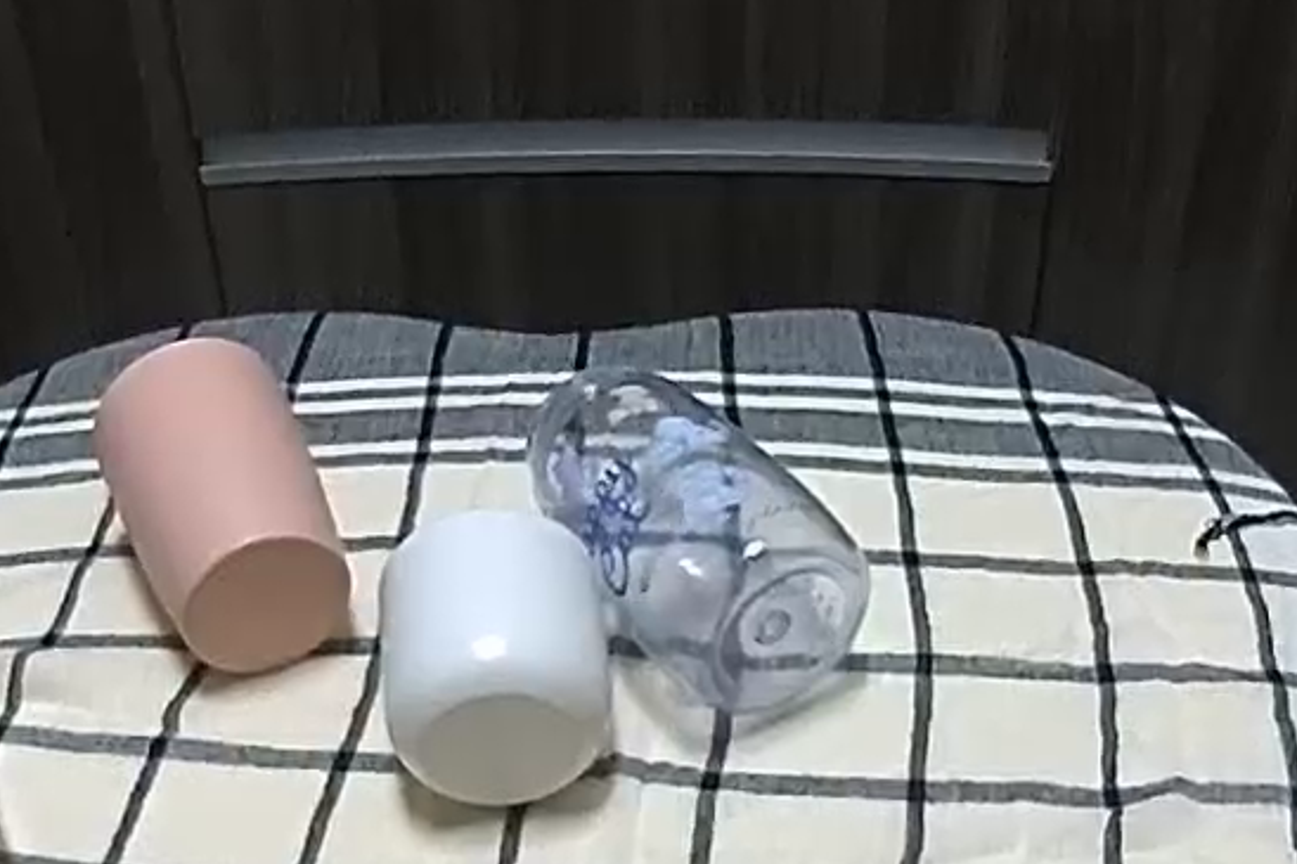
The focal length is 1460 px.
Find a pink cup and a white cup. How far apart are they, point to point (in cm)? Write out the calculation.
Pink cup: at (209, 465), depth ~ 46.0 cm
White cup: at (498, 626), depth ~ 39.9 cm
Difference in the image plane ~ 11.4 cm
Depth difference = 46.0 - 39.9 = 6.1 cm
Total distance = sqrt(difference in the image plane**2 + depth difference**2) = sqrt(11.4**2 + 6.1**2) = 12.9 cm
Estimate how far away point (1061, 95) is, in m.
0.906
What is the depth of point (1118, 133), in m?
0.920
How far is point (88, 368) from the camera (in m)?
0.633
